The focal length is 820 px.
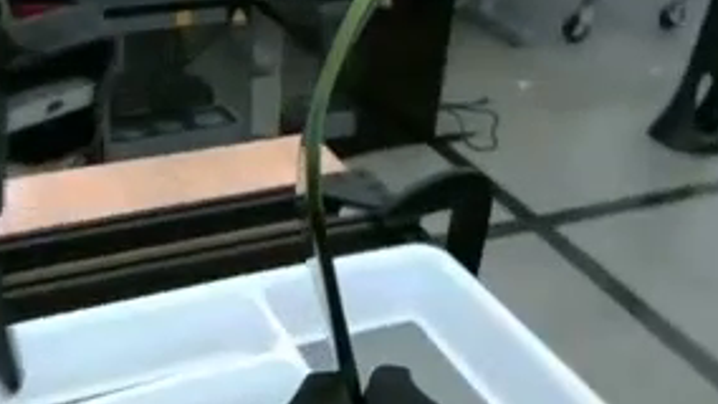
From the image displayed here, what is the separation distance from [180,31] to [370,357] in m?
1.827

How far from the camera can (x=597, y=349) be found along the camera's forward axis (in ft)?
5.972

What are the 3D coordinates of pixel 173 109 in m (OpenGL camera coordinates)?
(-0.524, 0.256, -2.261)

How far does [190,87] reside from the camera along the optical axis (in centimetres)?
226.3

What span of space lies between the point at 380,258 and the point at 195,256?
4.81 inches

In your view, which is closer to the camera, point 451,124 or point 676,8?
point 451,124

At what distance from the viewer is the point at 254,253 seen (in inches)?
21.25

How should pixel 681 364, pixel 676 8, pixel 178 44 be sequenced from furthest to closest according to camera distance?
pixel 676 8 > pixel 178 44 > pixel 681 364

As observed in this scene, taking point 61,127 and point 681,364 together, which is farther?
point 681,364

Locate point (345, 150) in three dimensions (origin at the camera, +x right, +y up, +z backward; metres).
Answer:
(-0.052, 0.154, -2.519)

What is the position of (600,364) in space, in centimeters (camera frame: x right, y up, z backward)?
(50.5, -34.9, -177.8)

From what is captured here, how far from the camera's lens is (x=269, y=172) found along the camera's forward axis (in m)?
0.661

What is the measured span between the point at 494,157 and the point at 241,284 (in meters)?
2.189

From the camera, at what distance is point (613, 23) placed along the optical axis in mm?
3796

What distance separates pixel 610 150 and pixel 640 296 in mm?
804

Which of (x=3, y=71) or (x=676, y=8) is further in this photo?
(x=676, y=8)

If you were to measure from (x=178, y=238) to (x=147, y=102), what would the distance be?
173.9 cm

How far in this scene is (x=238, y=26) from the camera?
2248 millimetres

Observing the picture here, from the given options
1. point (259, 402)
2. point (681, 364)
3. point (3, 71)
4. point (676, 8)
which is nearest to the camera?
point (3, 71)

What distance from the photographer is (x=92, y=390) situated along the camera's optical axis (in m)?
0.422

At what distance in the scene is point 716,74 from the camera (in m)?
2.662

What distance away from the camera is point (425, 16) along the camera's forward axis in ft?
7.912

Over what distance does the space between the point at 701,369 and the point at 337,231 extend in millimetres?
1459
